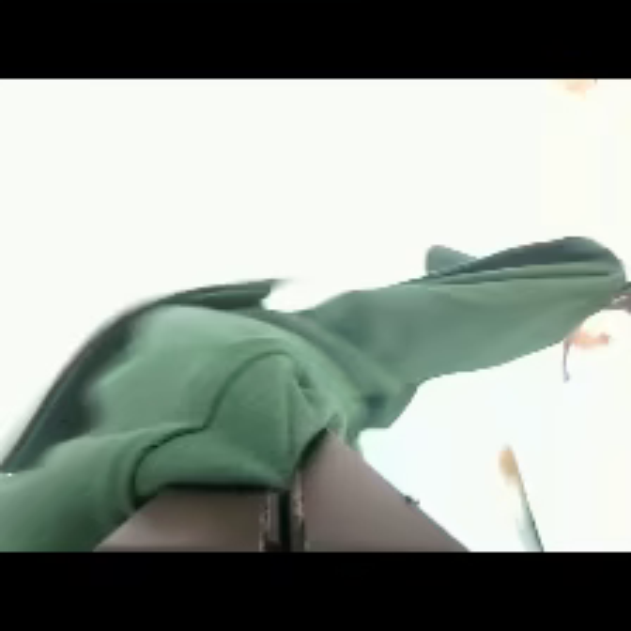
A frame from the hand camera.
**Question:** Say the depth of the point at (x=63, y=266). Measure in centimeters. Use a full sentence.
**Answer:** The camera is separated from the point at (x=63, y=266) by 44.9 centimeters.

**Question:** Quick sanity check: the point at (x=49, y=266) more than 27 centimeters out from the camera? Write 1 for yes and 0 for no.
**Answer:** 1

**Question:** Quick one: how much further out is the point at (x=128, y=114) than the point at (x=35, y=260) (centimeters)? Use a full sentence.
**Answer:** The camera's distance to the point at (x=128, y=114) is greater than its distance to the point at (x=35, y=260) by 8.0 centimeters.

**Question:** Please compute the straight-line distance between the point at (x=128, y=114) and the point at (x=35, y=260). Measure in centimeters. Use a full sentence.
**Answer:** The point at (x=128, y=114) and the point at (x=35, y=260) sit about 15.0 centimeters from each other.

